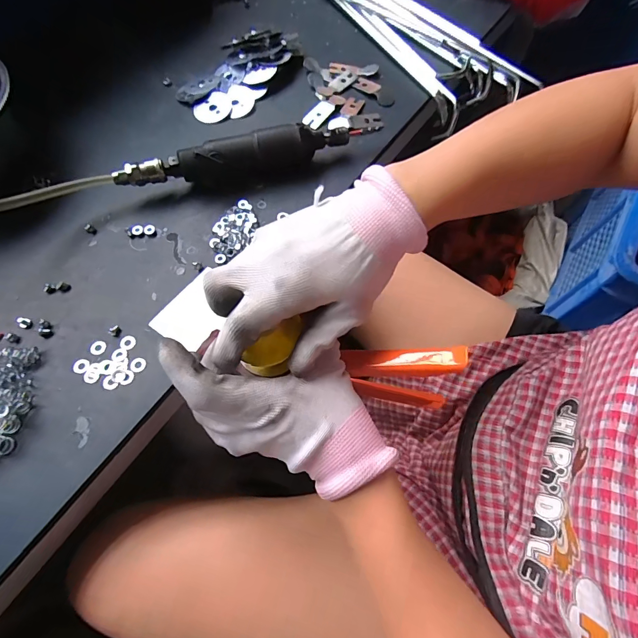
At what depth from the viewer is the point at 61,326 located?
0.321 meters

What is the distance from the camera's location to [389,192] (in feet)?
0.733

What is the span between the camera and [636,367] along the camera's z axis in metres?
0.193

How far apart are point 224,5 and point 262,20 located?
0.064 meters

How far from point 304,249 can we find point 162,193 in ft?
0.802

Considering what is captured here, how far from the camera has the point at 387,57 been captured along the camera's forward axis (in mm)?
492

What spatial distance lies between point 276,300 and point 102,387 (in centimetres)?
18.4

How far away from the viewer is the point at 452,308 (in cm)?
44.0

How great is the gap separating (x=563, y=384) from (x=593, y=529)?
15.8cm

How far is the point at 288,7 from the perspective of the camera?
553 millimetres

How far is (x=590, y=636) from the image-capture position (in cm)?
17.2

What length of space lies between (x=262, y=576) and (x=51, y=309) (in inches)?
11.50

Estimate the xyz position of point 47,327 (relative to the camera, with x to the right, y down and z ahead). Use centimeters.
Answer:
(-23.6, 0.8, 31.8)

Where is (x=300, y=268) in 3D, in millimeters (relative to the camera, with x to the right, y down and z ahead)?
(-11, -30, 218)

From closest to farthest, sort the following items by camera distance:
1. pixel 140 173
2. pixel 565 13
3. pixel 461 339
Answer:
pixel 140 173 → pixel 461 339 → pixel 565 13

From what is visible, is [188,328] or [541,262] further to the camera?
[541,262]

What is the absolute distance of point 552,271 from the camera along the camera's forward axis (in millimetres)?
674

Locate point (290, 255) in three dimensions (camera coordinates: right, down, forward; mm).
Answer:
(-17, -39, 221)

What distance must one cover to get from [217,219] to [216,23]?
14.76 inches

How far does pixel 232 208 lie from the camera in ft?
1.232

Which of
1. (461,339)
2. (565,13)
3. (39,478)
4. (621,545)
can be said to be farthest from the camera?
(565,13)

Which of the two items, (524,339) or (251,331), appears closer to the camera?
(251,331)

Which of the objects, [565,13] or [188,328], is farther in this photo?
[565,13]
